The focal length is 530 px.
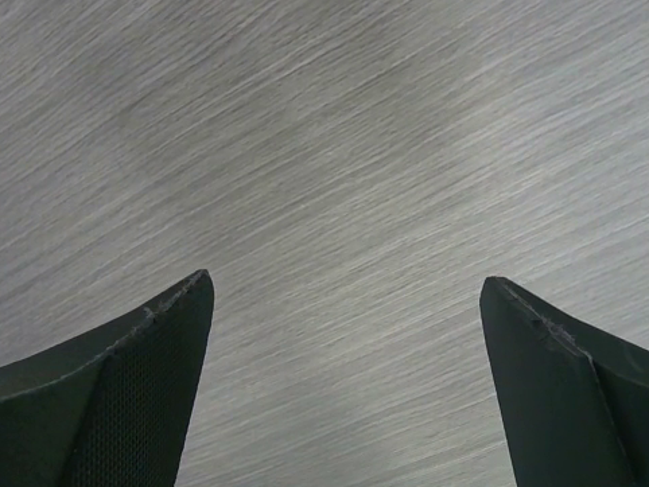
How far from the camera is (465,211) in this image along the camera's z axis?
283mm

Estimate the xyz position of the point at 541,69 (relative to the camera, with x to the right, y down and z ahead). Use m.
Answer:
(0.107, -0.086, 0.248)

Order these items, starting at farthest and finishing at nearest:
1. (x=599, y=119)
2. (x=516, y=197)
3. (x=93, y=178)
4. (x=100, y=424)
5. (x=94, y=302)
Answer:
(x=94, y=302) > (x=93, y=178) > (x=516, y=197) > (x=599, y=119) > (x=100, y=424)

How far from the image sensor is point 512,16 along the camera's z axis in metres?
0.242

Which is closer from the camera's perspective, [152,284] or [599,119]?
[599,119]

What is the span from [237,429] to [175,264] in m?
0.125

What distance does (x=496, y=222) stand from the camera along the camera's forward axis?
28.2 centimetres

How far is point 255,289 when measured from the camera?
325mm

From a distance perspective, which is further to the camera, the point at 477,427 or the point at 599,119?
the point at 477,427

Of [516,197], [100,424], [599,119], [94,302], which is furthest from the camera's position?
[94,302]

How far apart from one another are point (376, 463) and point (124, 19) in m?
0.311

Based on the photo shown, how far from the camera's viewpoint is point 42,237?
0.336 metres

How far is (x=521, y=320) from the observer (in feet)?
0.373

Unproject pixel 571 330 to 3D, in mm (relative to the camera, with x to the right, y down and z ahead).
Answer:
(48, 17, 99)

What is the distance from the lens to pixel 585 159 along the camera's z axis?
0.857 feet

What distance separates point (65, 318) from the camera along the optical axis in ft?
1.172

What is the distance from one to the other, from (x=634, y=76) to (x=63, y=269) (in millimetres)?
344

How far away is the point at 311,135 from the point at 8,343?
10.15 inches

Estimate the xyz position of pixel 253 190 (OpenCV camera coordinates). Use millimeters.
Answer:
(-39, -30, 300)

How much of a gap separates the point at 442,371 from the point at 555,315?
0.225 meters

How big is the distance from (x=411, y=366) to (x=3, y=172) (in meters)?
0.271

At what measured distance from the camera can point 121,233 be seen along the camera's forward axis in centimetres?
32.5

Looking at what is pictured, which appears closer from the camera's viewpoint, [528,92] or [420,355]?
[528,92]
